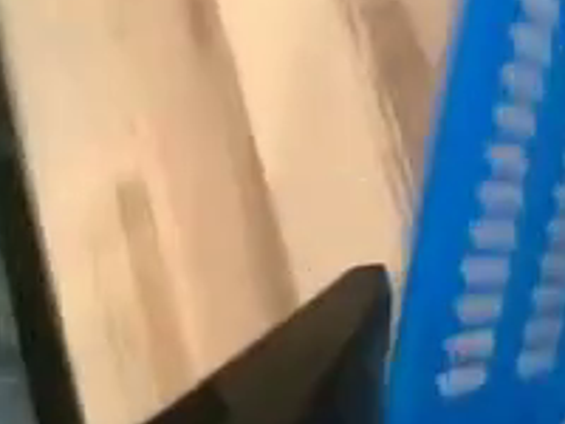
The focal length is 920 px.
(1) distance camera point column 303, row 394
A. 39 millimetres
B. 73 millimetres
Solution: B
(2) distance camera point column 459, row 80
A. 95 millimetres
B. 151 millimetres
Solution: B
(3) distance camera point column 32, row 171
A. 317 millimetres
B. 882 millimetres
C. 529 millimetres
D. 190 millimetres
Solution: A
